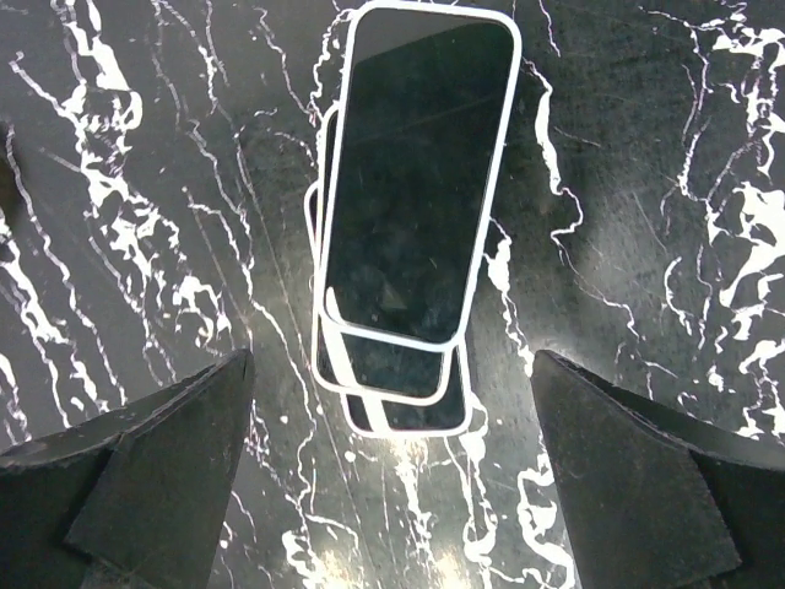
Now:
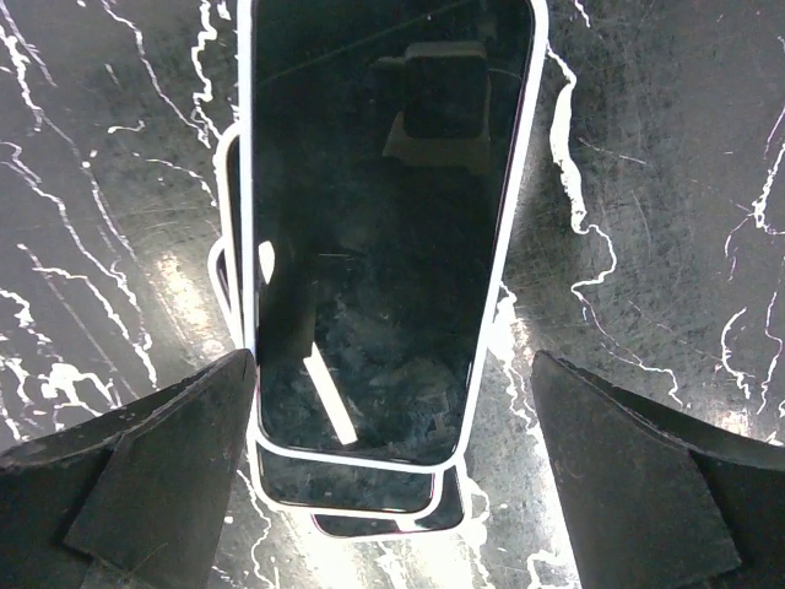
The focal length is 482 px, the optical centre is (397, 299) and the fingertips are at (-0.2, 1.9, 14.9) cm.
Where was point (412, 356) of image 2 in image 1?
[430, 256]
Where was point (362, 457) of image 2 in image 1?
[391, 333]
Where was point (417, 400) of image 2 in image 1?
[432, 291]
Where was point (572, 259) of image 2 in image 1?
[551, 213]
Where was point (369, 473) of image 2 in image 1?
[396, 359]
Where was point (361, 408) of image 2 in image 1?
[393, 294]
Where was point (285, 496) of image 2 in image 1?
[334, 376]
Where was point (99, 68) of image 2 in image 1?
[257, 75]
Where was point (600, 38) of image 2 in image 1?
[567, 64]
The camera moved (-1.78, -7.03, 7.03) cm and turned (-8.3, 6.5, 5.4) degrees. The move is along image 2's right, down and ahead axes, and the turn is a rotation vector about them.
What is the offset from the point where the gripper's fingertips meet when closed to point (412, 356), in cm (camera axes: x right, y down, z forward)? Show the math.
In image 1: (430, 256)
Lens distortion: small
With the camera's turn undone = (430, 256) rotated by (8.3, -6.5, -5.4) degrees = (368, 184)
Parallax in y = 184 - 356 = -172 px
Pixels from centre = 184 - 299 = -115 px
Depth = (focal length × move down - pixels from centre × move ahead) / parallax = (482 × (-7.03) - (-115) × 7.03) / (-172) = (-3388.46 - (-808.45)) / (-172) = -2580.01 / (-172) = 15.0 cm
Right of the camera = (x - centre x) × depth / focal length = (412 - 397) × 15.0 / 482 = 0.5 cm
Down from the camera = (y - centre y) × depth / focal length = (356 - 299) × 15.0 / 482 = 1.8 cm
Offset = (right, down, depth) - fingertips = (0.5, 1.8, 15.0) - (-0.2, 1.9, 14.9) = (0.7, -0.1, 0.1) cm
Between the fingers? yes
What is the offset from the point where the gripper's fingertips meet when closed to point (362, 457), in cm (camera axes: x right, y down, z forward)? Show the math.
In image 1: (391, 333)
Lens distortion: small
With the camera's turn undone = (391, 333) rotated by (8.3, -6.5, -5.4) degrees = (336, 266)
Parallax in y = 266 - 457 = -191 px
Pixels from centre = 266 - 299 = -33 px
Depth = (focal length × move down - pixels from centre × move ahead) / parallax = (482 × (-7.03) - (-33) × 7.03) / (-191) = (-3388.46 - (-231.99)) / (-191) = -3156.47 / (-191) = 16.5 cm
Right of the camera = (x - centre x) × depth / focal length = (362 - 397) × 16.5 / 482 = -1.2 cm
Down from the camera = (y - centre y) × depth / focal length = (457 - 299) × 16.5 / 482 = 5.4 cm
Offset = (right, down, depth) - fingertips = (-1.2, 5.4, 16.5) - (-0.2, 1.9, 14.9) = (-1.0, 3.5, 1.6) cm
Between the fingers? no
